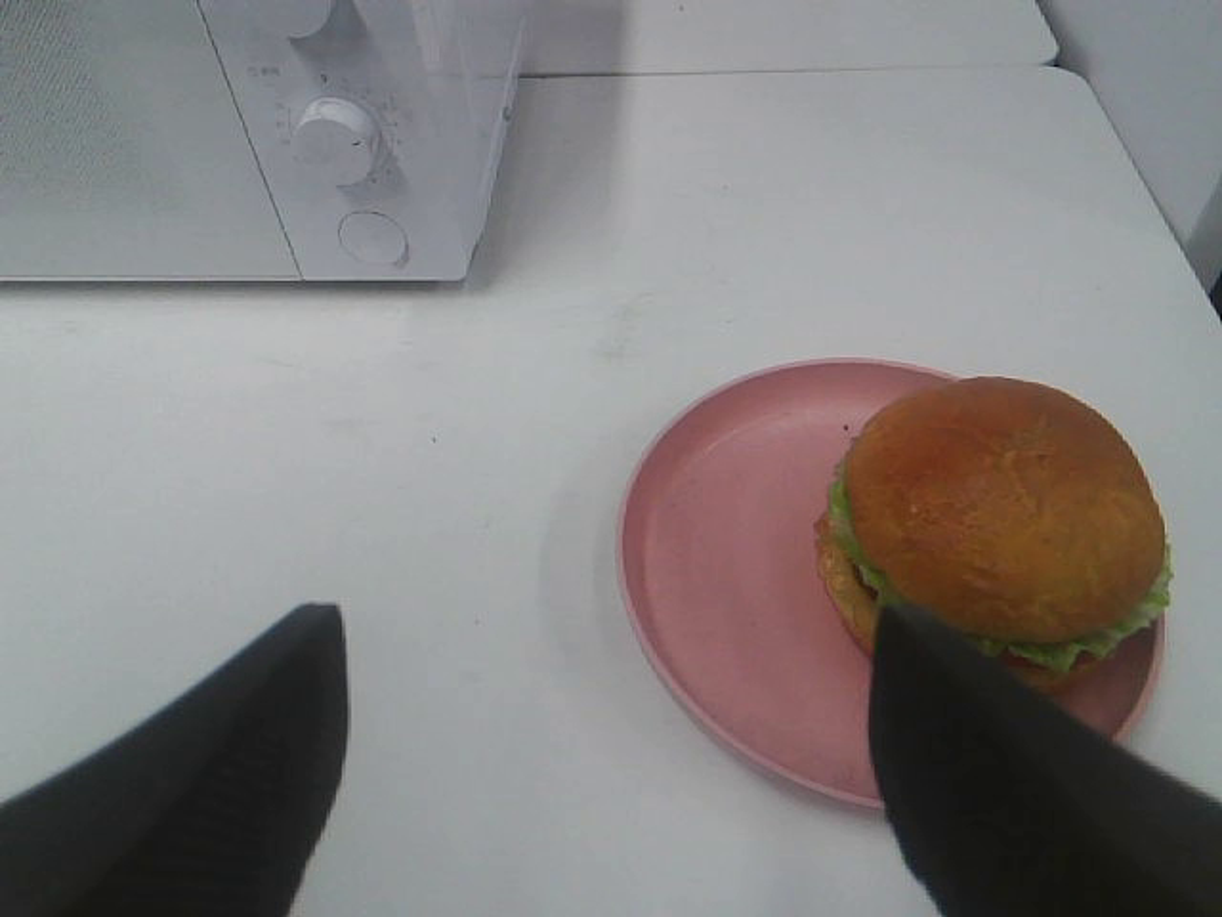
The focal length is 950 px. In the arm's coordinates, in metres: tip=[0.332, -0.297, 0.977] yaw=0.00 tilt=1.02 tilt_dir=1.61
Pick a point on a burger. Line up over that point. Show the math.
Burger: at (1005, 516)
Where the gripper would land: below the picture
Gap right in the picture: about 0.122 m
Gap up in the picture: about 0.113 m
Picture right, in the arm's axes = (cos(yaw), sin(yaw)) = (cos(0.00), sin(0.00)) = (1.000, 0.000)
Picture up, in the arm's axes = (-sin(yaw), cos(yaw)) = (0.000, 1.000)
Move = gap right * picture right + gap up * picture up = 0.122 * (1.000, 0.000) + 0.113 * (0.000, 1.000) = (0.122, 0.113) m
Goal = tip + move = (0.332, -0.297) + (0.122, 0.113) = (0.454, -0.184) m
Length of the move = sqrt(0.122^2 + 0.113^2) = 0.166 m
Lined up to begin with (within 0.02 m)? 0.166 >= 0.02, so no
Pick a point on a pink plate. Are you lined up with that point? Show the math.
Pink plate: at (736, 574)
Where the gripper would land: below the picture
Gap right in the picture: about 0.045 m
Gap up in the picture: about 0.146 m
Picture right, in the arm's axes = (cos(yaw), sin(yaw)) = (cos(0.00), sin(0.00)) = (1.000, 0.000)
Picture up, in the arm's axes = (-sin(yaw), cos(yaw)) = (0.000, 1.000)
Move = gap right * picture right + gap up * picture up = 0.045 * (1.000, 0.000) + 0.146 * (0.000, 1.000) = (0.045, 0.146) m
Goal = tip + move = (0.332, -0.297) + (0.045, 0.146) = (0.377, -0.151) m
Length of the move = sqrt(0.045^2 + 0.146^2) = 0.153 m
Lined up (within 0.02 m)? 0.153 >= 0.02, so no
